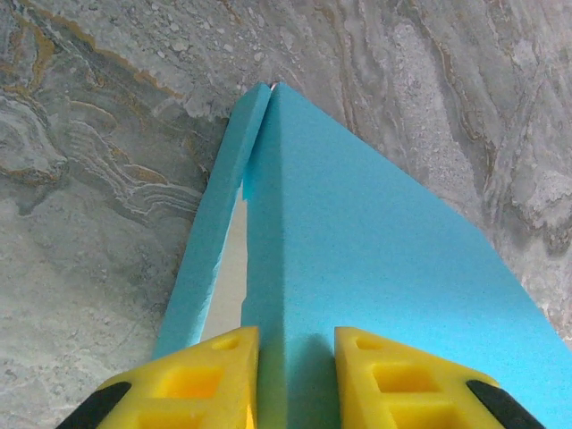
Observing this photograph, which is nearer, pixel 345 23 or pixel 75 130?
pixel 75 130

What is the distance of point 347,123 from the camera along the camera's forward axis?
0.672 feet

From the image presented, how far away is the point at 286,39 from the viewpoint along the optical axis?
17.7 centimetres

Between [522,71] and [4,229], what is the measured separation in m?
0.418

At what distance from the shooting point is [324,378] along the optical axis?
86mm

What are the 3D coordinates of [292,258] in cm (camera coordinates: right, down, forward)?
(0.1, 1.3, 10.6)

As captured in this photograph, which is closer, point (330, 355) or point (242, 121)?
point (330, 355)

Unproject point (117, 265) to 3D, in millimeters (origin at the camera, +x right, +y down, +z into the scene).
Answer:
(-68, 20, 137)

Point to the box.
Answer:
[375,241]

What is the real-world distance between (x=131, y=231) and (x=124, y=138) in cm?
3.6

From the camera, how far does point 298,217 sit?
0.120 m

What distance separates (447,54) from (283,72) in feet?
0.514

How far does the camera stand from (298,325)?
92 millimetres

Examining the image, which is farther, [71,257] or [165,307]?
[165,307]

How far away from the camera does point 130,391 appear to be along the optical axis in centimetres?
6.1

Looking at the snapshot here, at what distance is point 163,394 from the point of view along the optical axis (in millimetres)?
66

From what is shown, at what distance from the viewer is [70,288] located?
128 millimetres

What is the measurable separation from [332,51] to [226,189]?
0.110 meters
